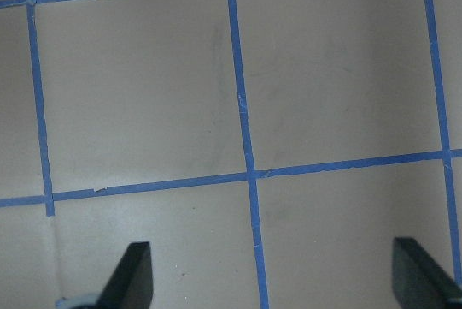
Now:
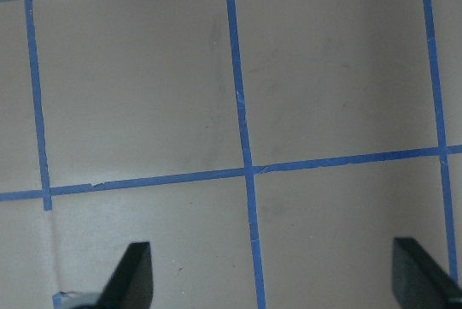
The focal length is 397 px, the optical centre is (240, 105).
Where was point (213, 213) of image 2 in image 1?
[216, 218]
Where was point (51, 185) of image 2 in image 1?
[54, 190]
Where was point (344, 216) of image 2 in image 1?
[347, 221]
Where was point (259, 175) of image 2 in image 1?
[261, 180]
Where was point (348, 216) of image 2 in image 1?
[352, 221]
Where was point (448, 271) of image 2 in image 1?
[452, 274]
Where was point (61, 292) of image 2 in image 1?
[63, 297]
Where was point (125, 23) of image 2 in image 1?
[127, 28]
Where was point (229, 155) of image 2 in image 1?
[231, 160]
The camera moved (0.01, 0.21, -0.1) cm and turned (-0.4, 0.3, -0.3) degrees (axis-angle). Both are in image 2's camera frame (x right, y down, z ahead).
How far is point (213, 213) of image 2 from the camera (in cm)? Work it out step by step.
Match in image 1: (216, 218)
Lens distortion: small
Corrected for the turn = (216, 218) rotated by (0.4, -0.3, 0.3) degrees = (213, 215)
Disparity in y = 215 - 213 = 2 px, too small to triangulate
Estimated depth ≈ 48.2 cm
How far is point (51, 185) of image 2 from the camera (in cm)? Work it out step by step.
Match in image 1: (54, 190)
Lens distortion: small
Corrected for the turn = (54, 190) rotated by (0.4, -0.3, 0.3) degrees = (51, 186)
Disparity in y = 186 - 185 = 1 px, too small to triangulate
Estimated depth ≈ 48.0 cm
